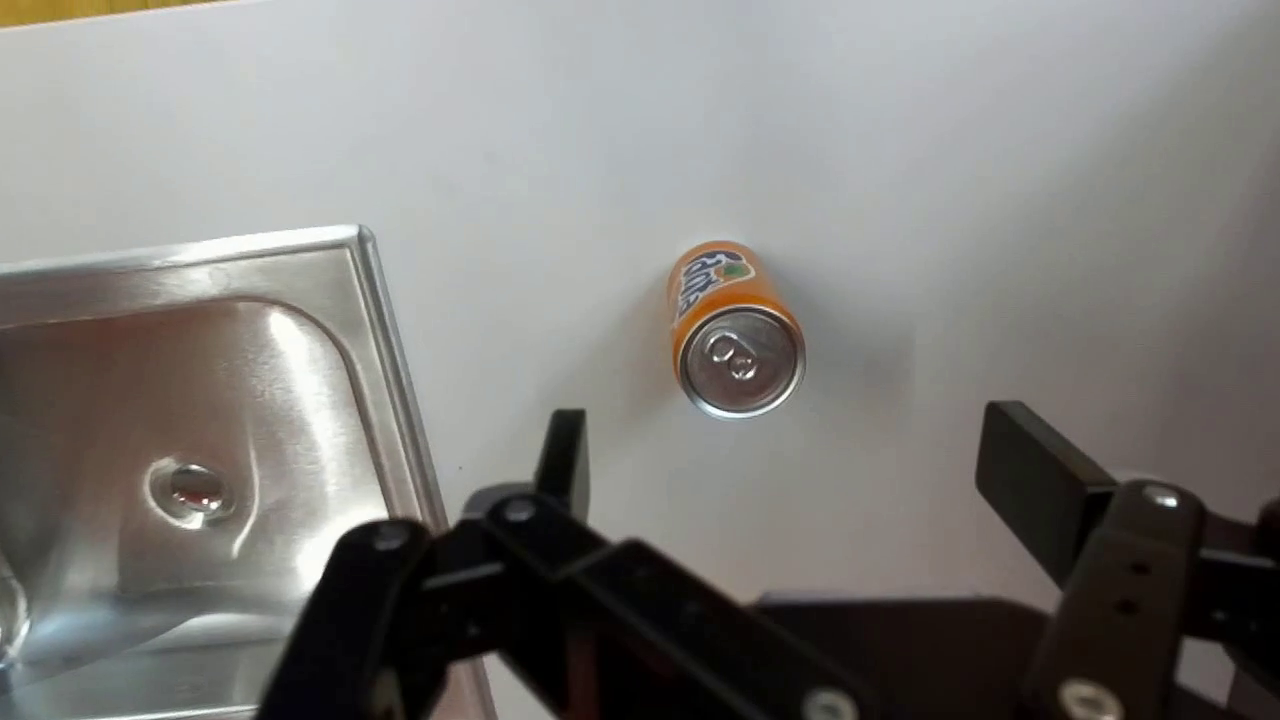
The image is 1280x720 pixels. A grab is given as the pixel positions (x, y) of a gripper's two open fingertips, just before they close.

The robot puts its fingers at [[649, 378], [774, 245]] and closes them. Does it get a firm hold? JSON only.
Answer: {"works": true}

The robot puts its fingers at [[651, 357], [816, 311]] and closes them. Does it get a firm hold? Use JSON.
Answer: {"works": true}

